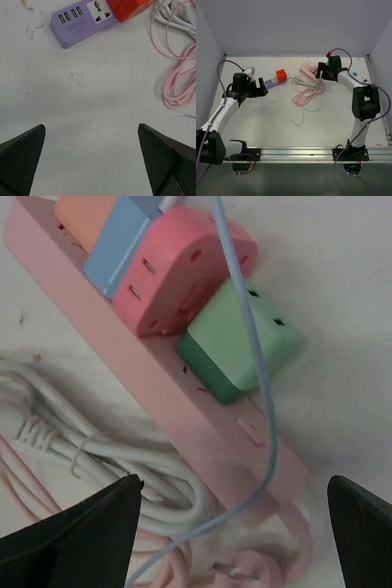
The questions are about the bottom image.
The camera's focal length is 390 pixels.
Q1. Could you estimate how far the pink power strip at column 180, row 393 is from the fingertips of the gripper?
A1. Roughly 5 centimetres

